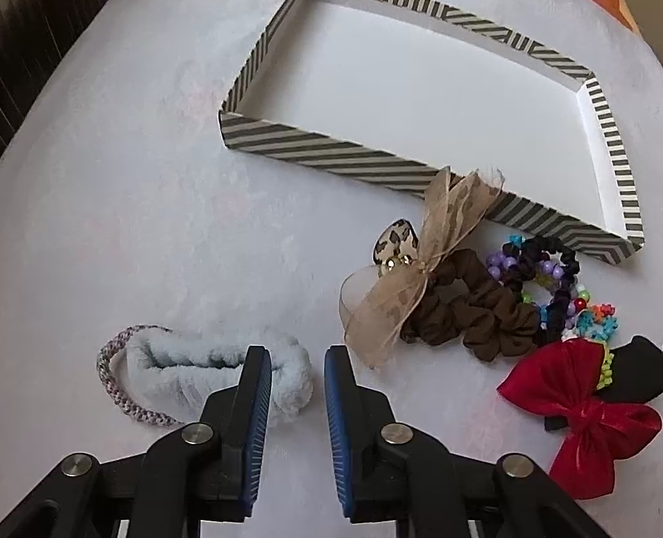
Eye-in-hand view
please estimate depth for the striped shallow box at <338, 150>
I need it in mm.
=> around 237 mm
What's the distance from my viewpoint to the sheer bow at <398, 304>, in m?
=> around 0.199 m
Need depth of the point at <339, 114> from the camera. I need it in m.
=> around 0.285 m
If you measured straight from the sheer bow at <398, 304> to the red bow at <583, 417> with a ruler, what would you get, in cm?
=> around 13.1 cm
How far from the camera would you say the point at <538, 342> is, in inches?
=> around 8.5 in
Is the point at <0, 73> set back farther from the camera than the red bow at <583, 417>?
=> yes
